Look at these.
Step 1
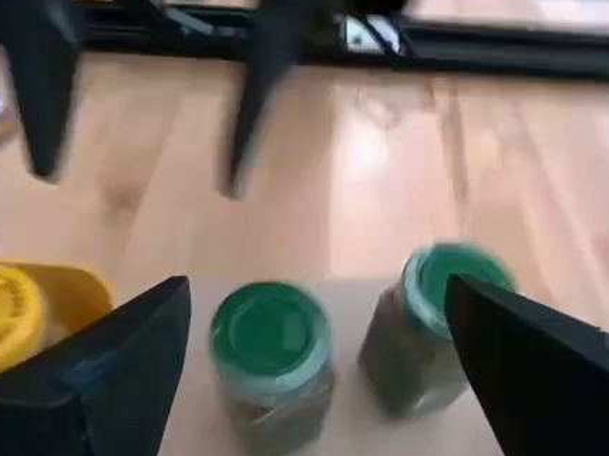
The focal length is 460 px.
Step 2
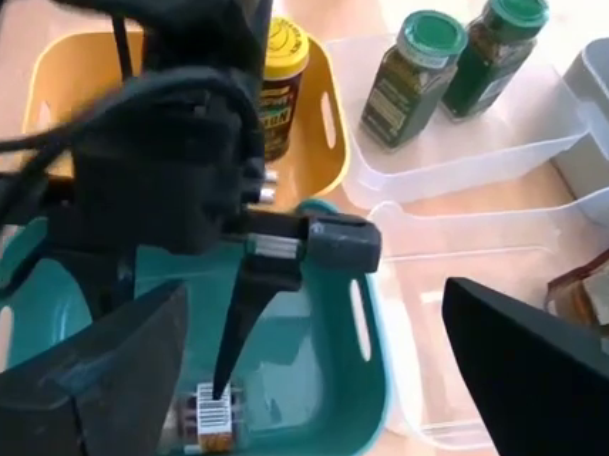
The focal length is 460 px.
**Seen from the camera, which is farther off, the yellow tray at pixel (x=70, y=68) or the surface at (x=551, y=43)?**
surface at (x=551, y=43)

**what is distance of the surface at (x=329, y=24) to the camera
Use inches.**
18.5

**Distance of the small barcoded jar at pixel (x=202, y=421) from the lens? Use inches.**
10.9

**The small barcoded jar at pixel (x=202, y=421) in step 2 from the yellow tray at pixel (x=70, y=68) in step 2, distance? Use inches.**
10.4

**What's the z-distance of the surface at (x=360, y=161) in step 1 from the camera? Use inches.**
15.8

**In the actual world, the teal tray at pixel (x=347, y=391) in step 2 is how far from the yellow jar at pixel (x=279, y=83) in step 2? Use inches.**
8.0

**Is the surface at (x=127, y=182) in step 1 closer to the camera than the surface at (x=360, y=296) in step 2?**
no

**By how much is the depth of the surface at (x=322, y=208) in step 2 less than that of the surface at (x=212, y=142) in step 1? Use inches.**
4.8

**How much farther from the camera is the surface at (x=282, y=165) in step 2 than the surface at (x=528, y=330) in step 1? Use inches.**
11.8

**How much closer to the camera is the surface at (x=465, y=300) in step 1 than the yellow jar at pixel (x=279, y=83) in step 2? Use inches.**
7.9

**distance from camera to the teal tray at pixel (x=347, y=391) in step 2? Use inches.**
11.7

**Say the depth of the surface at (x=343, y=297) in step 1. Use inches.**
12.4

